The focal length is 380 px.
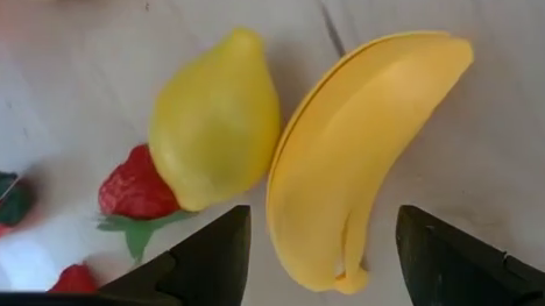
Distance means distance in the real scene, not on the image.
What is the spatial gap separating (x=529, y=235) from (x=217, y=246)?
0.333ft

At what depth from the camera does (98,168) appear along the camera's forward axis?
0.184 meters

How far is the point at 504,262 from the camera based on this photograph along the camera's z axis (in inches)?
2.70

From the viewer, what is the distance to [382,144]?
103 mm

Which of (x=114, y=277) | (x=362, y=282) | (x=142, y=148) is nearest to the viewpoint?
(x=362, y=282)

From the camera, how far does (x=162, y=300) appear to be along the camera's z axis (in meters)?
0.058

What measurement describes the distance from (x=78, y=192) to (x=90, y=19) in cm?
8.4

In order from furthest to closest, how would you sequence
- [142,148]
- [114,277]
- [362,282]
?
[114,277], [142,148], [362,282]

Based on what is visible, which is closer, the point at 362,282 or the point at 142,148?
the point at 362,282

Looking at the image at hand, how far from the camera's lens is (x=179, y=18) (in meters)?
0.152

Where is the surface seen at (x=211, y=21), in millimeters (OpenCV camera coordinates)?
(-23, -50, 147)

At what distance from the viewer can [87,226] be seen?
0.194 m

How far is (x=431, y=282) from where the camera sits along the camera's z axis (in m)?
0.082

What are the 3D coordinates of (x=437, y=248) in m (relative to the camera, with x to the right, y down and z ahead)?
(0.035, 0.021, 0.079)

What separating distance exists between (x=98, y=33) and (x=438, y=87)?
14.3 cm

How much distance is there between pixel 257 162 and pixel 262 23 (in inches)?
2.11

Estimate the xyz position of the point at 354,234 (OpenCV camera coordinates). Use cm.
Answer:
(2.5, 2.5, 11.3)

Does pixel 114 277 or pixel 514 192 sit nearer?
pixel 514 192

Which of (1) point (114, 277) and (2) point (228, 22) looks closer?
(2) point (228, 22)

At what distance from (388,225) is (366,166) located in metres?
0.039

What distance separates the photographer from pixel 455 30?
0.114 m

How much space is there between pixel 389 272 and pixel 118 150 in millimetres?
129

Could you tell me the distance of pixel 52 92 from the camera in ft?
0.611
